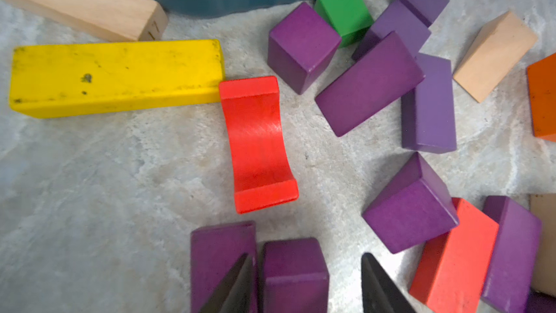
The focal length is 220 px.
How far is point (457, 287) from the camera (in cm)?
11.8
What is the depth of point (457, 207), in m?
0.13
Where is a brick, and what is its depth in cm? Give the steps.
Pixel: (294, 280)
Opposite edges: (262, 283), (329, 283)
Apparent span = 329 - 262 = 67 px
Actual span ≈ 2.9 cm
Depth = focal length · actual span / apparent span = 220 · 2.9 / 67 = 9.5 cm
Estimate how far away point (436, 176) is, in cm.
13.9
